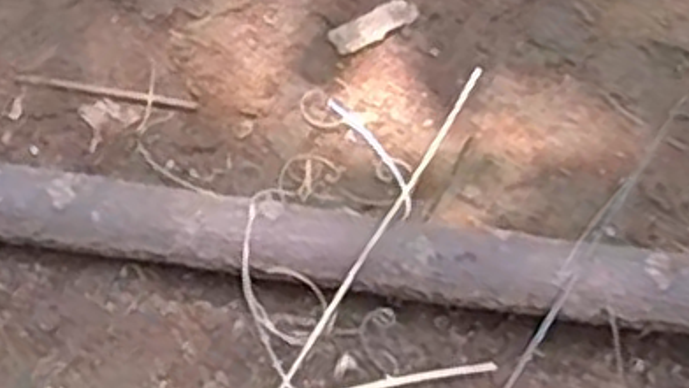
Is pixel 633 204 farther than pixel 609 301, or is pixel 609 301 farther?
pixel 633 204

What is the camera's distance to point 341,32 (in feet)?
3.03

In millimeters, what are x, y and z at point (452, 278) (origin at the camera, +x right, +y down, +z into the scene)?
(73, 57, 739)

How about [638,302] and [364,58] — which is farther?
[364,58]

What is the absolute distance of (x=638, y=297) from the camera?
0.74m

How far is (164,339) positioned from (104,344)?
0.04 meters

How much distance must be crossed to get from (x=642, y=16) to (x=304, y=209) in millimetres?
396

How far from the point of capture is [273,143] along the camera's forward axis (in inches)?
33.48

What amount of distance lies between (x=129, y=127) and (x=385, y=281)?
0.834ft

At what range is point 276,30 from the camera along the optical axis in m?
0.91

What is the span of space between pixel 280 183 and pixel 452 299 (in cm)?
16.8

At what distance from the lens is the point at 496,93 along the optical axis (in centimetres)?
90.4

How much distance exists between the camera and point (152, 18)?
2.963ft

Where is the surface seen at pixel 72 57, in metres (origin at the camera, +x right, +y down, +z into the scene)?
(-0.231, -0.116, 0.866)

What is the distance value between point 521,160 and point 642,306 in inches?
6.95

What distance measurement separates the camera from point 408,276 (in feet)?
2.41

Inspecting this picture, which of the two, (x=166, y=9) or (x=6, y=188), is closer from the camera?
(x=6, y=188)

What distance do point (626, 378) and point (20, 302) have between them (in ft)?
1.43

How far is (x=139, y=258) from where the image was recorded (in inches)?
28.93

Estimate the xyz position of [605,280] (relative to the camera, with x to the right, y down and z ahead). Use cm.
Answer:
(17.2, 5.6, 73.3)

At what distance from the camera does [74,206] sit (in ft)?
2.38
